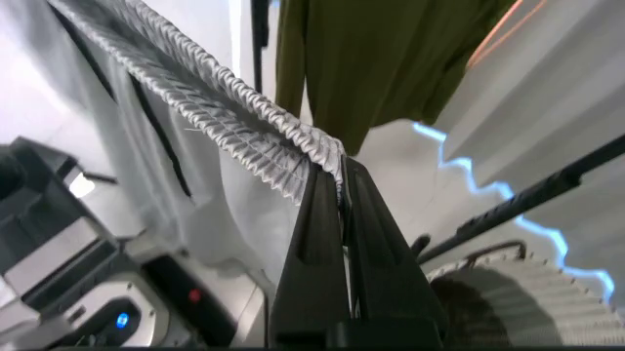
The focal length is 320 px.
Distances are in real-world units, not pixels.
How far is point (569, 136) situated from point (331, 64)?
0.853 m

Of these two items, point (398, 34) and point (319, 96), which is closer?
point (398, 34)

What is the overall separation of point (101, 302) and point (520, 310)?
3.202ft

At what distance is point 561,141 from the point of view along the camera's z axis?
976mm

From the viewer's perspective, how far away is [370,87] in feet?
1.930

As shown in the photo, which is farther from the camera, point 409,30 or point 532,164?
point 532,164

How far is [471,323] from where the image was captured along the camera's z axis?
0.984m

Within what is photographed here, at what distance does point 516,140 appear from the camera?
1.077 metres

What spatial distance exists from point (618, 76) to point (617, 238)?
0.558 m

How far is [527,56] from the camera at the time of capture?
919 millimetres

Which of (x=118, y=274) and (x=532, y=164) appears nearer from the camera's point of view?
(x=118, y=274)

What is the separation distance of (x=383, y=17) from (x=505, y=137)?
861 millimetres

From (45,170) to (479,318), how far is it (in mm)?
1170

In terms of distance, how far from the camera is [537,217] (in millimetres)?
1200

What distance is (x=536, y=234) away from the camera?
1222 mm

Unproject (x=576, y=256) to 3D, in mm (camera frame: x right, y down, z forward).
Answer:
(985, 305, 1150)

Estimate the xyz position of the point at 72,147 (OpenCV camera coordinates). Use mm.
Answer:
(-865, -98, 1142)

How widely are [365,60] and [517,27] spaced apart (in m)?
0.659

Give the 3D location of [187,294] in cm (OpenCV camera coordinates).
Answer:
(-29.3, 28.7, 74.9)

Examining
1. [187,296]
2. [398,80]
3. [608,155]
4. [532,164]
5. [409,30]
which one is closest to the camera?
[608,155]

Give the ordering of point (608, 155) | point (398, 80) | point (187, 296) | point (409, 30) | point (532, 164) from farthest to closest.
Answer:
point (532, 164)
point (187, 296)
point (398, 80)
point (409, 30)
point (608, 155)

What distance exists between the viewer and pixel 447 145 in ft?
4.319

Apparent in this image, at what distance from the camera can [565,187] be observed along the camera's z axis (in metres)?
0.436
